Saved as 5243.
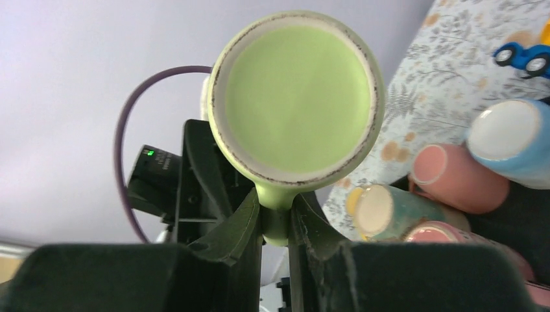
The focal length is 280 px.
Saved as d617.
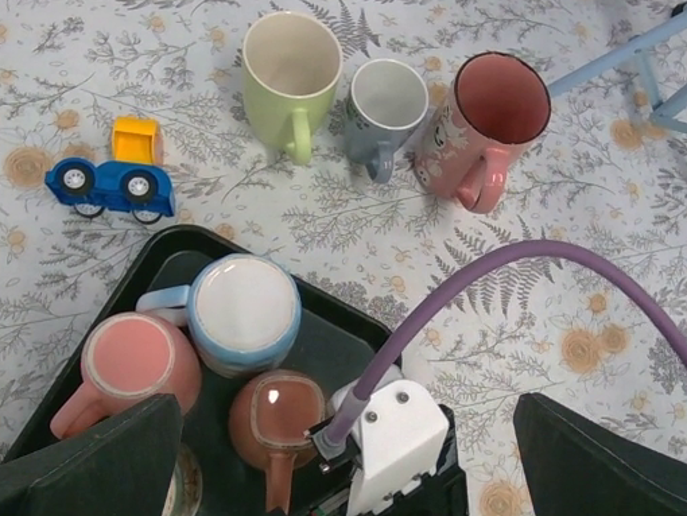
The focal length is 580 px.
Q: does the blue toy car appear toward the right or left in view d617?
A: left
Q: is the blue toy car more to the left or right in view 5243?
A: right
